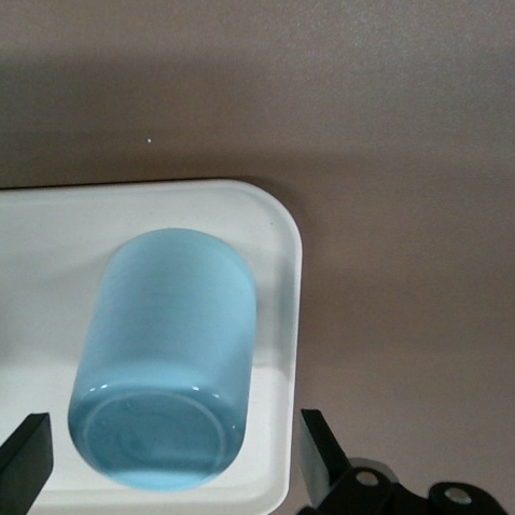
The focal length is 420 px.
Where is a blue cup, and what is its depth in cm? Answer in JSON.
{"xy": [166, 362], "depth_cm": 12.4}
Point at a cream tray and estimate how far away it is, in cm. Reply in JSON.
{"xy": [280, 230], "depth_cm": 18.9}
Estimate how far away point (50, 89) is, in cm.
16.6
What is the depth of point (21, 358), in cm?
22.5
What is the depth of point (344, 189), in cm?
18.2
